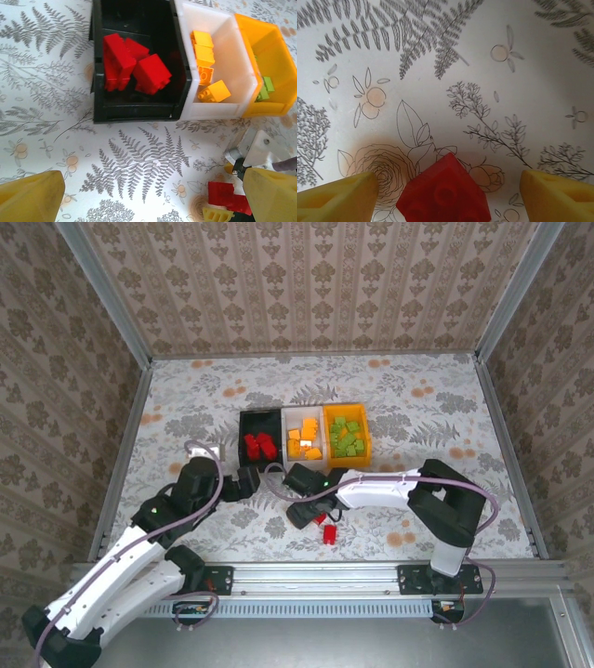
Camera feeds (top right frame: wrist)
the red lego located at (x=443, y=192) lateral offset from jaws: Left by 0.3 centimetres.
